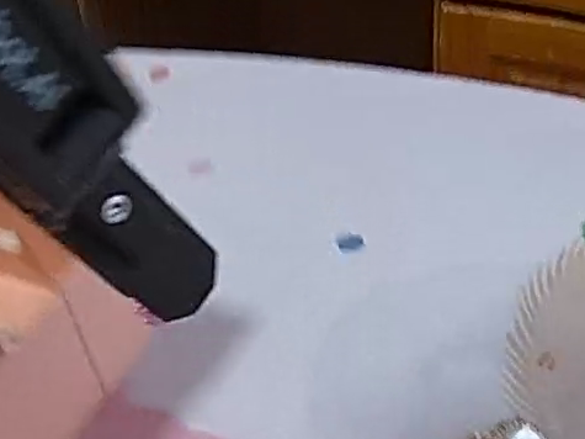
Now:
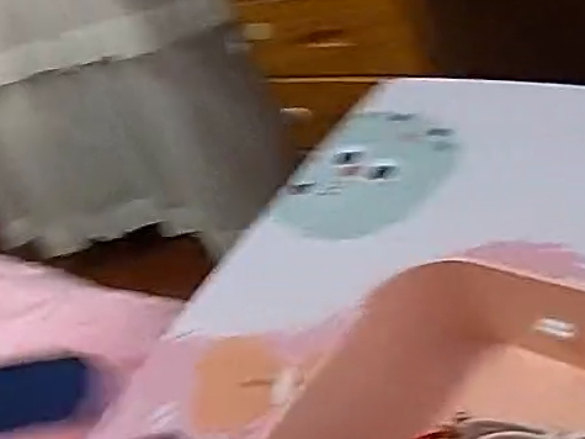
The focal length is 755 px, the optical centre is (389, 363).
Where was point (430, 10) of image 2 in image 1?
[96, 12]
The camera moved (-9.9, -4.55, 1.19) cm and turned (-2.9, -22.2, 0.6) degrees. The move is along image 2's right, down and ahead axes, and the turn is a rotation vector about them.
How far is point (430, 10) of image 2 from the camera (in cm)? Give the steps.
Match in image 1: (96, 12)
Lens distortion: too large to triangulate
Depth by eye ≈ 93.8 cm
